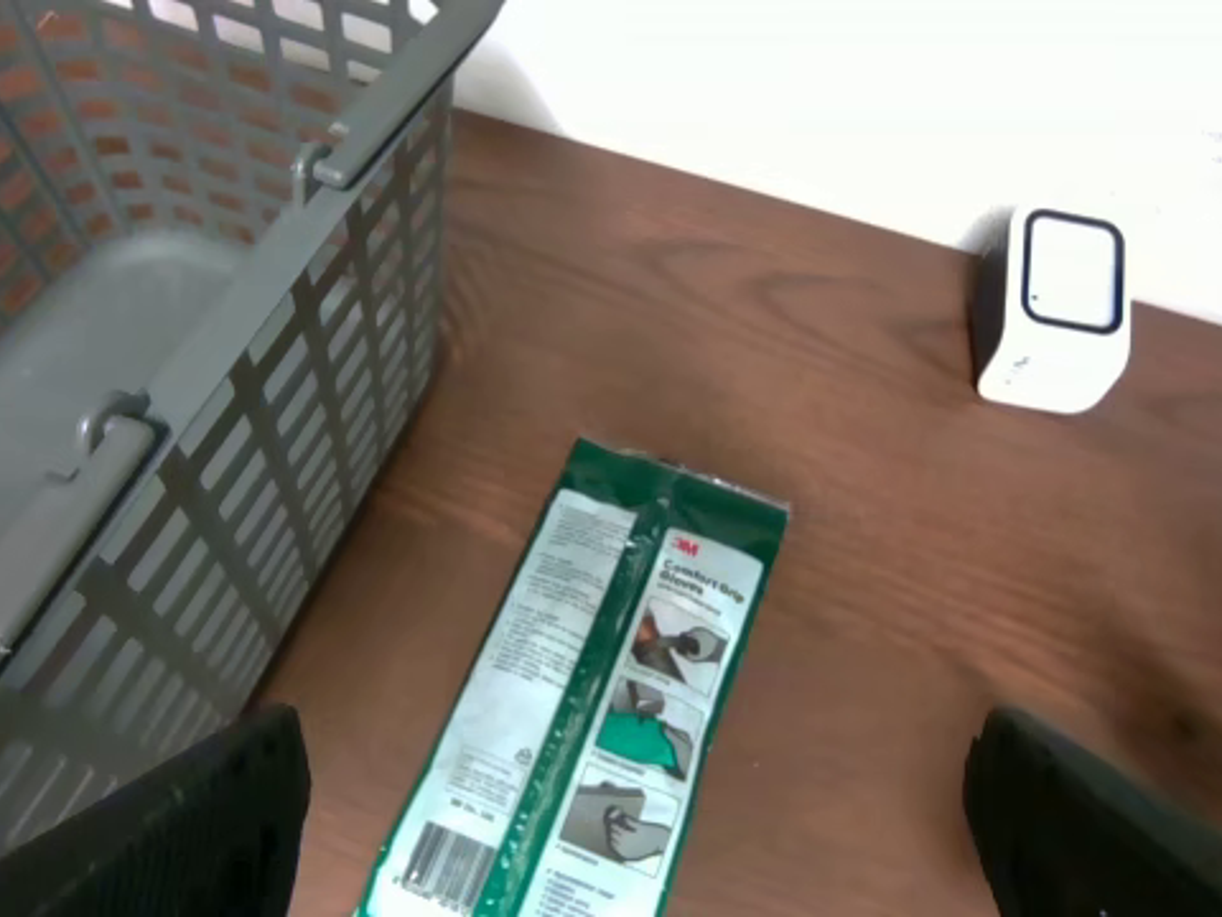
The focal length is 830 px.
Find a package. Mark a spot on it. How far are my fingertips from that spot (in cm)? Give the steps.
Where the fingertips would meet: at (623, 752), depth ≈ 9.5 cm
Package: at (538, 831), depth ≈ 40.2 cm
Ahead = object depth − fingertip depth = 40.2 − 9.5 = 30.7 cm
Right of the fingertips ≈ -4.5 cm
Down from the fingertips ≈ 14.8 cm
Total distance = √(ahead² + right² + down²) = √(30.7² + (-4.5)² + 14.8²) = 34.4 cm
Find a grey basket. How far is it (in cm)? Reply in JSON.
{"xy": [131, 177], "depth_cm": 49.3}
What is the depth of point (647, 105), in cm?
62.6
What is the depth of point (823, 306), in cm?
61.2
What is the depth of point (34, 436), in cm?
46.3
